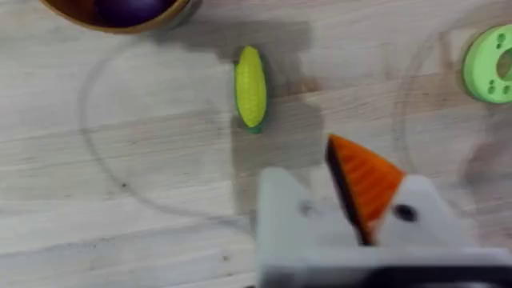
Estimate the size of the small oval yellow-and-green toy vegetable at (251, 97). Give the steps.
Real size ≈ 9.3 cm
Edges: (251, 46), (251, 132)
Size in pixels = 132 − 46 = 86 px
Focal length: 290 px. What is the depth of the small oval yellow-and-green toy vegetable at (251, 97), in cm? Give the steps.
Depth = focal length × real size ÷ size in pixels = 290 × 9.3 ÷ 86 = 31.4 cm
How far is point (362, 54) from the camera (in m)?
0.350
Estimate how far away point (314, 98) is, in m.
0.353
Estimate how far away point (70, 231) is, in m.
0.351
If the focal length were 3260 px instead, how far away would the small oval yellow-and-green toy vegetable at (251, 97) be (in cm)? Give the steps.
Depth = focal length × real size ÷ size in pixels = 3260 × 9.3 ÷ 86 = 352.5 cm
